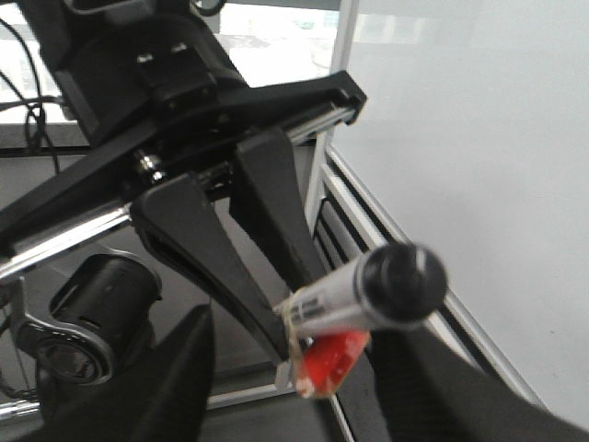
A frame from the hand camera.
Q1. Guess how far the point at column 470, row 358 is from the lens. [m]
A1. Maybe 0.480 m.

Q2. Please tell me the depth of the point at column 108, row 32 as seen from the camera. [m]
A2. It's 0.169 m away.

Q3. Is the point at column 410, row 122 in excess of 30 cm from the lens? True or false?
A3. True.

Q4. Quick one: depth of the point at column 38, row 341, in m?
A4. Roughly 0.333 m from the viewpoint.

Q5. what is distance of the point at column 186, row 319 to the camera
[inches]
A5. The camera is 4.0 in from the point at column 186, row 319.

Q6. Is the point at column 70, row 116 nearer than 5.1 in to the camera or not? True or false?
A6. False.

